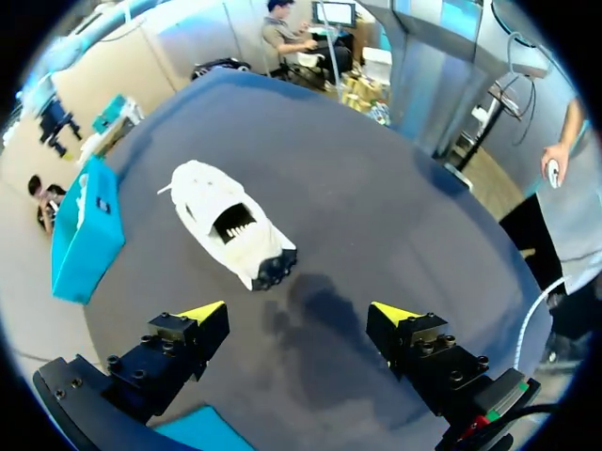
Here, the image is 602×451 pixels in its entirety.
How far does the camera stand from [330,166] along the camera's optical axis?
35.3cm

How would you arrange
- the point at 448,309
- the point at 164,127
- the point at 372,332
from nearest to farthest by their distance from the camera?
the point at 372,332, the point at 448,309, the point at 164,127

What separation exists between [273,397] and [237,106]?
67.6 centimetres

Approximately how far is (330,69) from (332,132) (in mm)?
1772

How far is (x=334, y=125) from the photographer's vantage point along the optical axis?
397mm

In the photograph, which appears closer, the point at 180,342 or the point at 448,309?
the point at 180,342

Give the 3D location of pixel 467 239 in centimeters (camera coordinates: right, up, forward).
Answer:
(31.1, -1.6, 26.9)

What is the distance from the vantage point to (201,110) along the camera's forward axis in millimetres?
506

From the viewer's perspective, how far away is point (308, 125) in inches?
15.94

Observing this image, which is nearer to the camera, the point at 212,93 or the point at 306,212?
the point at 306,212

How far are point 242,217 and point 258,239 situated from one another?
0.296 ft

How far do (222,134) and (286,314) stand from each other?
43.2 centimetres

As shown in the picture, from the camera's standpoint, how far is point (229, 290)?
28.7 cm

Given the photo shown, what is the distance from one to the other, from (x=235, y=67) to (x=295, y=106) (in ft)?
4.490

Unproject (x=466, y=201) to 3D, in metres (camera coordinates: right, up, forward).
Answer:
(0.339, 0.059, 0.296)

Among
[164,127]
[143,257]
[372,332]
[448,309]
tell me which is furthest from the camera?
[164,127]

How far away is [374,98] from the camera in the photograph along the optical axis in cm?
143.9

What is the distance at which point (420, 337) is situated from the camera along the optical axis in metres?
0.061

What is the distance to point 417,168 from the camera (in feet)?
1.097

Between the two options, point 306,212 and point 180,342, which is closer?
point 180,342

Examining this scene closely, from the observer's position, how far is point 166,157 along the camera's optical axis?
43.7cm

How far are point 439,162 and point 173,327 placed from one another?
39.86 inches

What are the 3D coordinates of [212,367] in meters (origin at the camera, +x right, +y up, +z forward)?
(-0.139, -0.219, 0.238)
